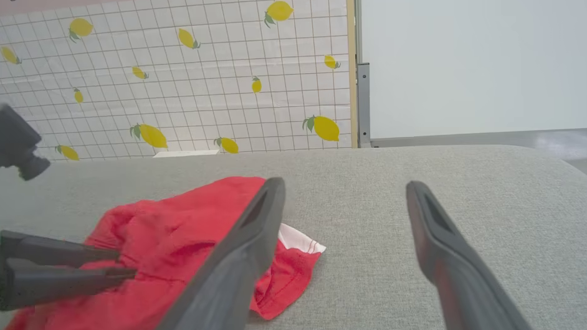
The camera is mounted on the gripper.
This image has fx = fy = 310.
What depth does the camera see the white panel at (496, 30) at, in centimetres? Tell me briefly.
92.4 cm, roughly.

Could you work out the distance between the lemon-print tiled wall at (184, 80) and point (314, 181), in centimetres? Tell me briefly.
~74.5 cm

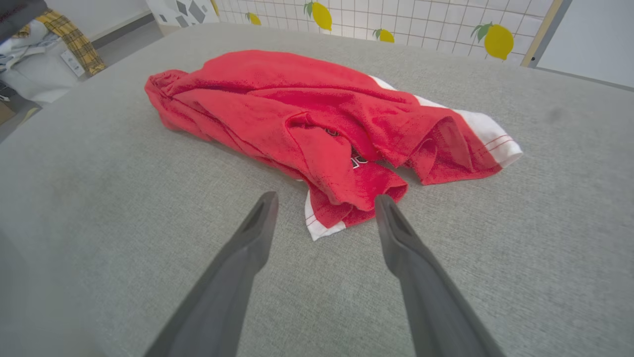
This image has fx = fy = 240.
What depth does the camera see the garment at (317, 114) at, in centimetres? Tell me briefly.
20.7 cm, roughly.

Could you work out the distance between point (222, 228) and the garment at (317, 114), in centimetres? Tell me briefly.
~12.3 cm

